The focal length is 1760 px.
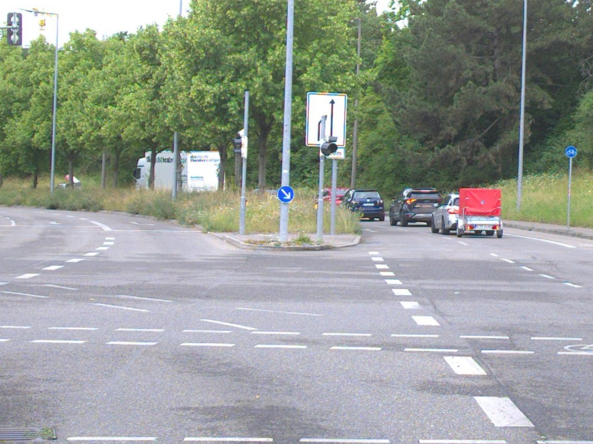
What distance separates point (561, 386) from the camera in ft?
43.8

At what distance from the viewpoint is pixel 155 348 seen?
16.1m

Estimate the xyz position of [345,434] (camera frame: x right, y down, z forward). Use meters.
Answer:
(0.30, 1.29, 10.78)

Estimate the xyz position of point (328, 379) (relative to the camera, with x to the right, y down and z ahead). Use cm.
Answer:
(24, 121, 1352)

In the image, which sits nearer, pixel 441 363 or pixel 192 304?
pixel 441 363

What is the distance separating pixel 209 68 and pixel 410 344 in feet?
150

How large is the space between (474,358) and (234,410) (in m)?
4.29

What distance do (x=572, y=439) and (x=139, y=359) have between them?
526 cm

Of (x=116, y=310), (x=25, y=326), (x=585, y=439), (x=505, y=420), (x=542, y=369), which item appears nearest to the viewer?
(x=585, y=439)

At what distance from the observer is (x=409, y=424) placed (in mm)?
11066

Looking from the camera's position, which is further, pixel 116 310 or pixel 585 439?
pixel 116 310

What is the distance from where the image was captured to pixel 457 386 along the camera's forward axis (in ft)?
43.6

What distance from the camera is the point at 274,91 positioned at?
200 ft

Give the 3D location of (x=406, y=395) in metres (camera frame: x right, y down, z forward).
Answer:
(0.79, 1.24, 12.67)

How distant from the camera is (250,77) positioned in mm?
61726

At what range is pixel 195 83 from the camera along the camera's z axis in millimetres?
64604

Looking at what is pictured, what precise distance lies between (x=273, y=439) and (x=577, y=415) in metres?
2.18

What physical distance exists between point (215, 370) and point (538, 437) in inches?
165

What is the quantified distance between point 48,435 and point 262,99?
4206 centimetres

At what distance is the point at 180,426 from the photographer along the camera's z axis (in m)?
10.9

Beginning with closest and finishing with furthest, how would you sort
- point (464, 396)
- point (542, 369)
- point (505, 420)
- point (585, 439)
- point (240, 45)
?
1. point (585, 439)
2. point (505, 420)
3. point (464, 396)
4. point (542, 369)
5. point (240, 45)

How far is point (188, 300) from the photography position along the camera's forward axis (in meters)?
23.5

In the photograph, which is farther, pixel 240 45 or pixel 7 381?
pixel 240 45
